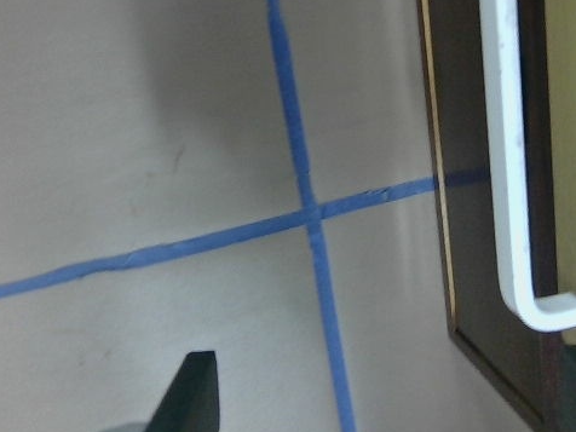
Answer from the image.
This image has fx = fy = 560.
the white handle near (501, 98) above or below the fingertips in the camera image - above
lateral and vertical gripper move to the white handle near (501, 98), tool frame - right by 1.9 in, up by 2.9 in
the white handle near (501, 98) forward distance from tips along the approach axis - 2.3 in
